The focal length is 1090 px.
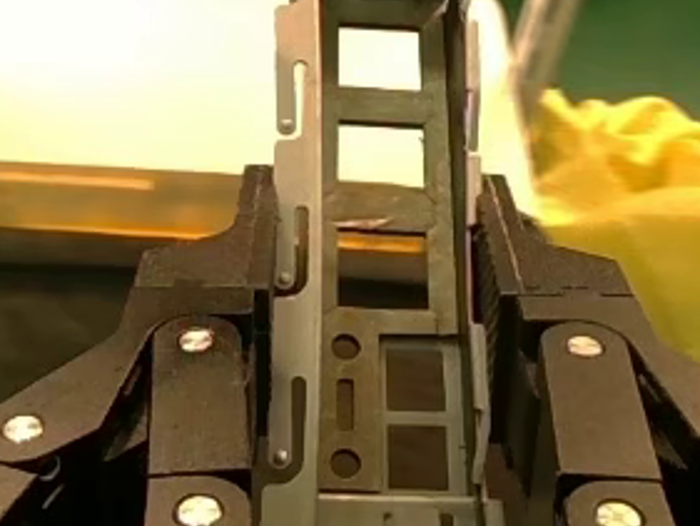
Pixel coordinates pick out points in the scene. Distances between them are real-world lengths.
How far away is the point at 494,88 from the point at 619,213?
0.117 meters

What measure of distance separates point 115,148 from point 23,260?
0.101 metres

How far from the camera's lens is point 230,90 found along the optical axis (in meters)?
0.651

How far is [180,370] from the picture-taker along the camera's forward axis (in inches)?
4.13

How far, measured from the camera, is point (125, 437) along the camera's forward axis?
103 mm

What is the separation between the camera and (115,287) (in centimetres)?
53.4

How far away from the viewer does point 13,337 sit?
508 millimetres

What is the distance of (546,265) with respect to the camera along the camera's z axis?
12.5 centimetres

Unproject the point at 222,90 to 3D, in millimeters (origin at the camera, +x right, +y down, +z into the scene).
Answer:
(-77, -104, 649)

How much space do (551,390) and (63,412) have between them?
45mm

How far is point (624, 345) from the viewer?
10.9 centimetres

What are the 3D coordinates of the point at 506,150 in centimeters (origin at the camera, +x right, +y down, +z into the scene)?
(9.5, -6.9, 66.3)

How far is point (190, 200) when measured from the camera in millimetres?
575

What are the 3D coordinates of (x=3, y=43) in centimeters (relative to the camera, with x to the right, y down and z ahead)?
(-21.1, -13.3, 64.7)

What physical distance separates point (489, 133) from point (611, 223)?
92mm

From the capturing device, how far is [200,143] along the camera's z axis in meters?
0.620
